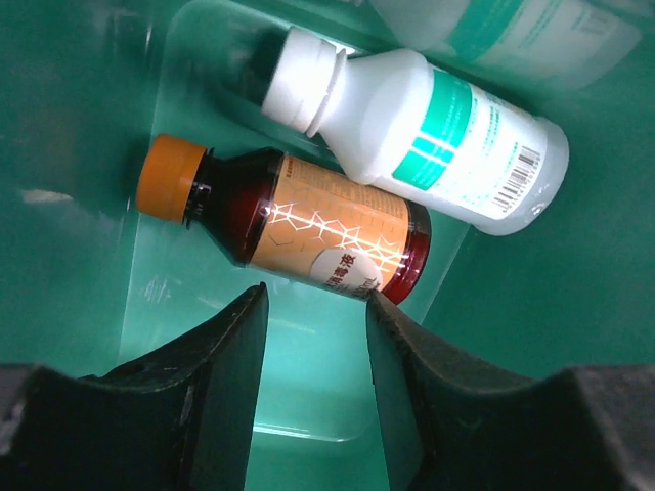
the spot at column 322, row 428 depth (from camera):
23 centimetres.
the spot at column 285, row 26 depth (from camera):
14 centimetres.
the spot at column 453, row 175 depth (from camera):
13 centimetres.
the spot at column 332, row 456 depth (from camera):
24 centimetres.
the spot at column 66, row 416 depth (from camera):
4 centimetres.
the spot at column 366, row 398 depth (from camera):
23 centimetres.
